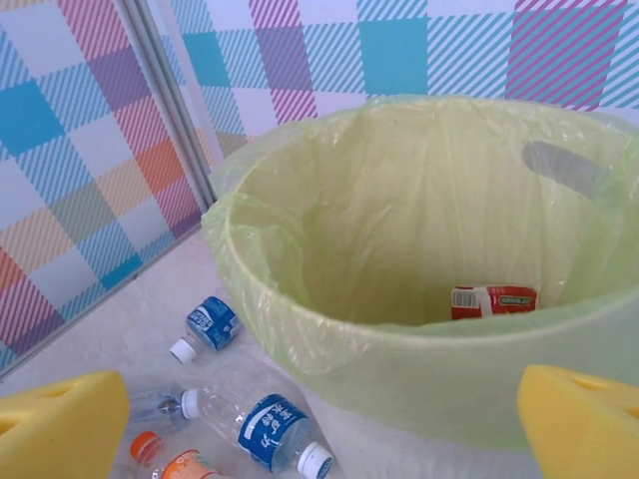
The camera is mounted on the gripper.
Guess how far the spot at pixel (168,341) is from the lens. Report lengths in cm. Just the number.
57.9
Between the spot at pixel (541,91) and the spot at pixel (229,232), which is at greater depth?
spot at pixel (541,91)
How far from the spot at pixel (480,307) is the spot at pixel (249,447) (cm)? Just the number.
26.1
